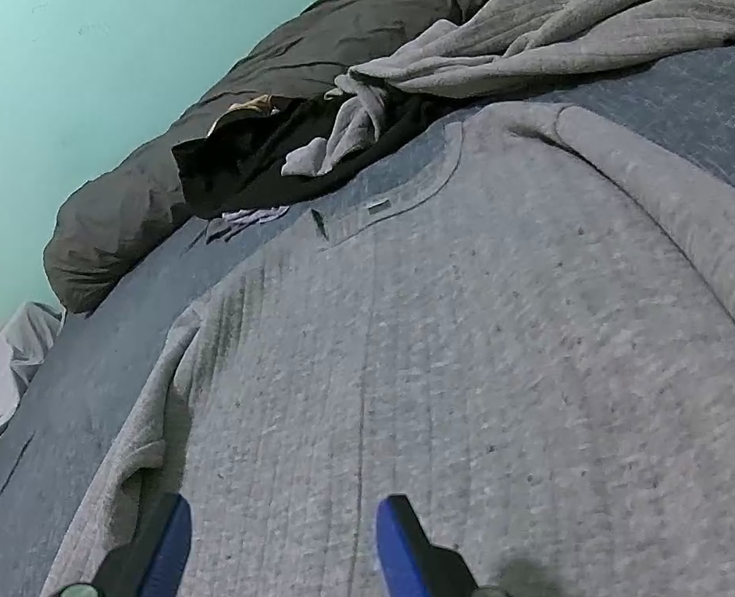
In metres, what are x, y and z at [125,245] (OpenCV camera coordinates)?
(-0.526, -0.133, 0.962)

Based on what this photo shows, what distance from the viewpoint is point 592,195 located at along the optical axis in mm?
229

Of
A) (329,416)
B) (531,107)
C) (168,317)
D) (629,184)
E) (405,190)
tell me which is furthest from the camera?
(168,317)

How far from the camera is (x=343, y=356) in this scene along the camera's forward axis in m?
0.296

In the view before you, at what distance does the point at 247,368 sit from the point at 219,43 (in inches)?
38.73

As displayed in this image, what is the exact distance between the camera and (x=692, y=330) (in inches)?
6.23

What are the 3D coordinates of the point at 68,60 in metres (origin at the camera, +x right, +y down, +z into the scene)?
(-0.753, -0.691, 0.999)

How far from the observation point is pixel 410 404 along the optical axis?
23.0 cm

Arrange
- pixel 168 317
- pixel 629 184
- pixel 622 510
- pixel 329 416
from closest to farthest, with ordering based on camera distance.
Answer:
pixel 622 510 < pixel 629 184 < pixel 329 416 < pixel 168 317

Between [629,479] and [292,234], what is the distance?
0.400 meters

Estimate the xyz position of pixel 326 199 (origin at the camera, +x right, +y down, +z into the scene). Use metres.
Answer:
(-0.045, -0.117, 0.557)

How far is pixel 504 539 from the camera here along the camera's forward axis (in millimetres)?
149

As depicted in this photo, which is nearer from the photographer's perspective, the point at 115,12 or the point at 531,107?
the point at 531,107

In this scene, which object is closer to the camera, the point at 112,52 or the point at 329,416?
the point at 329,416

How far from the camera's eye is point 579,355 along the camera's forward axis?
184 mm

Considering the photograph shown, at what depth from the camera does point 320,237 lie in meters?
0.444

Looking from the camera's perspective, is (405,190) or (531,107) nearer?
(531,107)

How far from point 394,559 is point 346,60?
2.728ft

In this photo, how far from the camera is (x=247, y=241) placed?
2.049 ft

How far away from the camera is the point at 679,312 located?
6.54 inches

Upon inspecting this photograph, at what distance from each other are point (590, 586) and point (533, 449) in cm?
5.9

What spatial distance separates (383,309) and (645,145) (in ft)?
0.615

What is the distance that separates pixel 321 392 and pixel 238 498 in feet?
0.267
